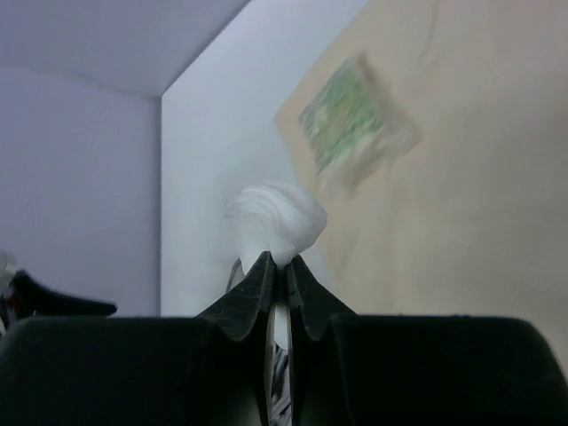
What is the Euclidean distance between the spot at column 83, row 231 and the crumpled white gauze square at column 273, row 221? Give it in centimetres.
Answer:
67.5 cm
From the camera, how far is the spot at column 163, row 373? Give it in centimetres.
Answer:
3.1 cm
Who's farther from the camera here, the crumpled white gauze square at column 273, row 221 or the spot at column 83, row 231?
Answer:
The spot at column 83, row 231
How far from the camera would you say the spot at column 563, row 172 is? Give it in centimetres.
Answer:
20.0 cm
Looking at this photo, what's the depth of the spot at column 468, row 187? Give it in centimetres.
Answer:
24.2 cm
